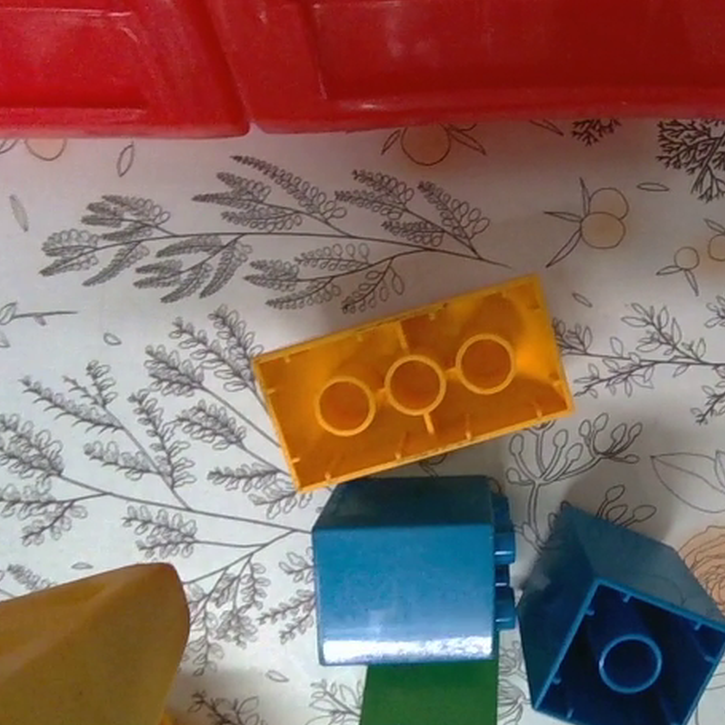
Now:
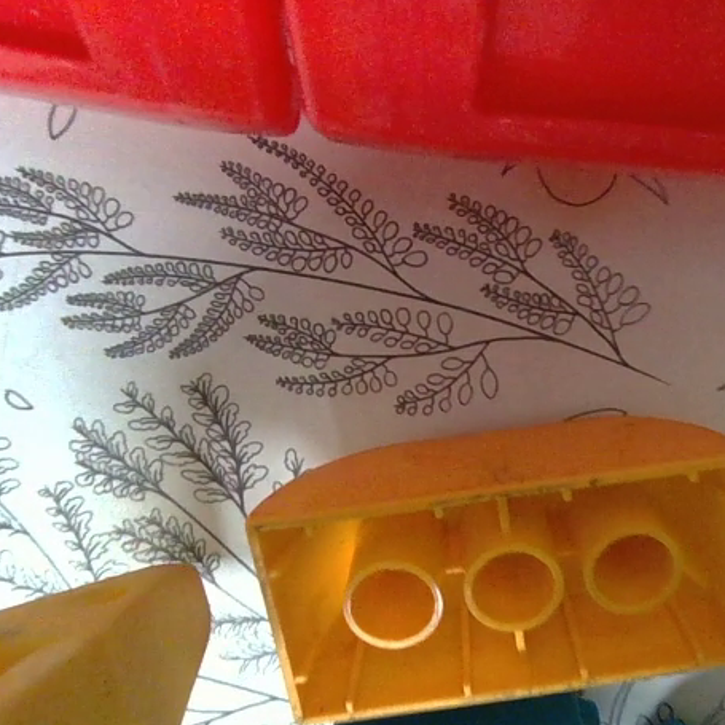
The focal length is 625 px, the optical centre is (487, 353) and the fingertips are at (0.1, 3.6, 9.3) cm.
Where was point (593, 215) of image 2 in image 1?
[442, 169]
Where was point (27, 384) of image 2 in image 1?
[117, 328]
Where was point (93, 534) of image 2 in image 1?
[164, 423]
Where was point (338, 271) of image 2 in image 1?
[294, 228]
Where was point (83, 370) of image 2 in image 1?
[149, 314]
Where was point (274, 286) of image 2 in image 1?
[257, 242]
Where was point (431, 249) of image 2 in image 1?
[347, 205]
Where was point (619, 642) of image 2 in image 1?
[489, 415]
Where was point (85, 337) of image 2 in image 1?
[148, 292]
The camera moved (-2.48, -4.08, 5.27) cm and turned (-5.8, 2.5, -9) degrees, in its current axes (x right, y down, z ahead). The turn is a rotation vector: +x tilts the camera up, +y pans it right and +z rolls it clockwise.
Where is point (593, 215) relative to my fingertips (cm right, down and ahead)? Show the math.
Same point in image 1: (442, 169)
Lens distortion: small
With the camera's turn undone = (442, 169) rotated by (5.8, -2.5, 9) degrees = (448, 90)
Shift in x = 448 - 593 = -145 px
Pixels from centre = 448 - 487 = -39 px
Depth = (focal length * move right - pixels from centre * move ahead) / shift = (625 * (-2.48) - (-39) * 5.27) / (-145) = (-1550 - (-205.53)) / (-145) = -1344.47 / (-145) = 9.3 cm
Right of the camera = (x - centre x) * depth / focal length = (593 - 487) * 9.3 / 625 = 1.6 cm
Down from the camera = (y - centre y) * depth / focal length = (215 - 353) * 9.3 / 625 = -2.1 cm
Offset = (right, down, depth) - fingertips = (1.6, -2.1, 9.3) - (0.1, 3.6, 9.3) = (1.5, -5.7, 0.0) cm
Would closing now pinch that exact spot? no
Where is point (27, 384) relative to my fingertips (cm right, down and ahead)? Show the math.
Same point in image 1: (117, 328)
Lens distortion: small
With the camera's turn undone = (117, 328) rotated by (5.8, -2.5, 9) degrees = (88, 200)
Shift in y = 200 - 384 = -184 px
Pixels from centre = 200 - 353 = -153 px
Depth = (focal length * move down - pixels from centre * move ahead) / shift = (625 * (-4.08) - (-153) * 5.27) / (-184) = (-2550 - (-806.31)) / (-184) = -1743.69 / (-184) = 9.5 cm
Right of the camera = (x - centre x) * depth / focal length = (27 - 487) * 9.5 / 625 = -7.0 cm
Down from the camera = (y - centre y) * depth / focal length = (384 - 353) * 9.5 / 625 = 0.5 cm
Offset = (right, down, depth) - fingertips = (-7.0, 0.5, 9.5) - (0.1, 3.6, 9.3) = (-7.1, -3.1, 0.2) cm
Would closing now pinch that exact spot? no
